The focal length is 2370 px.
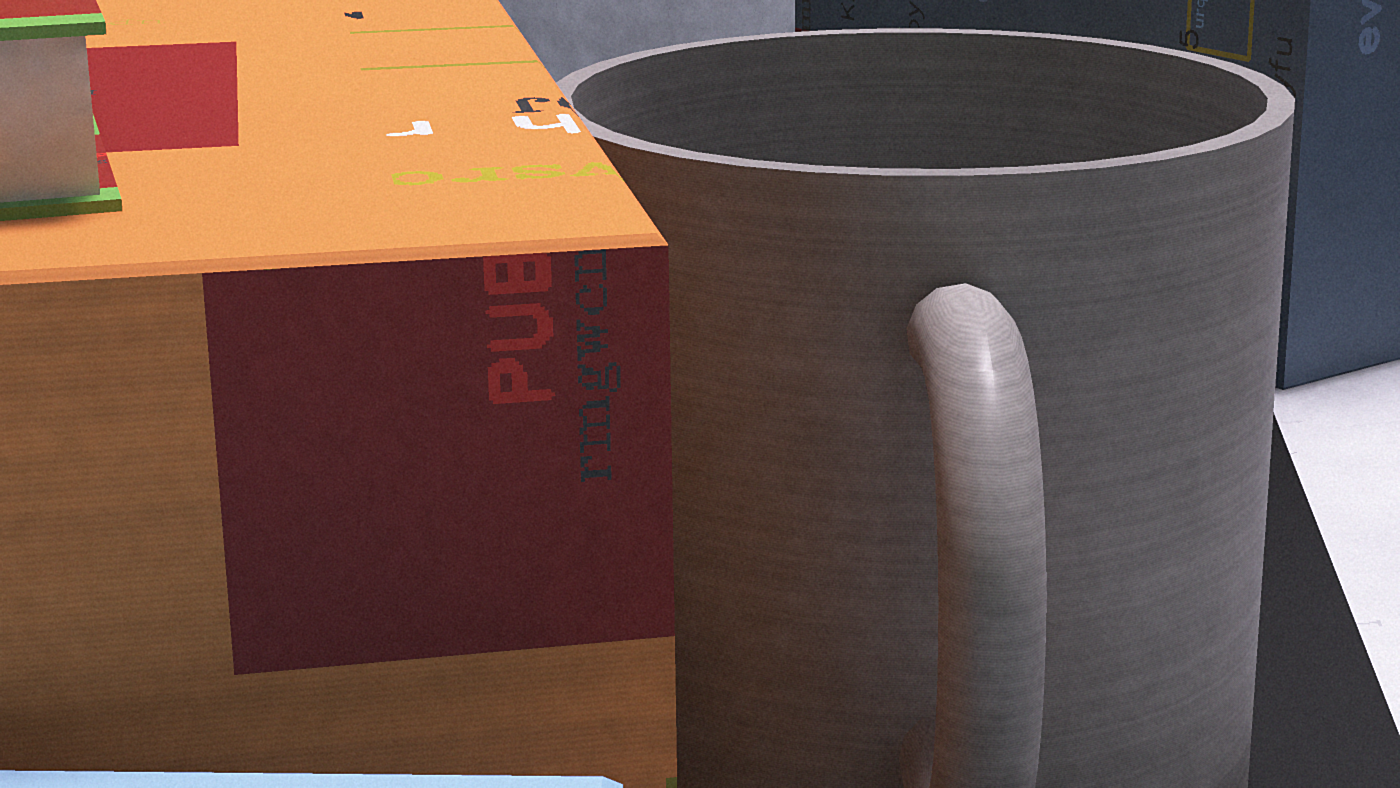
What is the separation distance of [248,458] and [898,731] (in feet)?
0.328

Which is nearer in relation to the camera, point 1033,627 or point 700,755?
point 1033,627

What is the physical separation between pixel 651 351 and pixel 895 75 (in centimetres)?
14.3

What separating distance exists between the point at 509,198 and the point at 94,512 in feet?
0.133

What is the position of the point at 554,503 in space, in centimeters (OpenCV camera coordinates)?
(-1.1, 0.8, 18.3)

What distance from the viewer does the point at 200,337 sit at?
17.3cm

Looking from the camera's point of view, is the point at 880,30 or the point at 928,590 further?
the point at 880,30

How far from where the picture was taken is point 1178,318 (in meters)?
0.248

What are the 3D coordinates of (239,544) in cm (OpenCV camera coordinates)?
(-3.5, 1.1, 17.9)

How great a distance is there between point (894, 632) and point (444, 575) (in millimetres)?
80

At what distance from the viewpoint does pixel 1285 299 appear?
43.1cm

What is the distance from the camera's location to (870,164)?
0.319 m

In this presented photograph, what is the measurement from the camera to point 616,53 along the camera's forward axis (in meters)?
3.564

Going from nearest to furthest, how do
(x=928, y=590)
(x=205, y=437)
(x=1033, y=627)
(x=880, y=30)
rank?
(x=205, y=437) < (x=1033, y=627) < (x=928, y=590) < (x=880, y=30)

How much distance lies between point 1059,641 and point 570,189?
8.9 centimetres

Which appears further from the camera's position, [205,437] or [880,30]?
[880,30]

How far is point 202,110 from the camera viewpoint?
224 millimetres

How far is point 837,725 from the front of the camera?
0.838 ft

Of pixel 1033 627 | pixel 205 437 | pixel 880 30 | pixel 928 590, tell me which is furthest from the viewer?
pixel 880 30

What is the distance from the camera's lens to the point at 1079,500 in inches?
9.77

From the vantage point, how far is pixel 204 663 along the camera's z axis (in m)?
0.181

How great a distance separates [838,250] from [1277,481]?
0.176 meters

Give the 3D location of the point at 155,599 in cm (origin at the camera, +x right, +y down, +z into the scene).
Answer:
(-4.1, 1.5, 17.9)
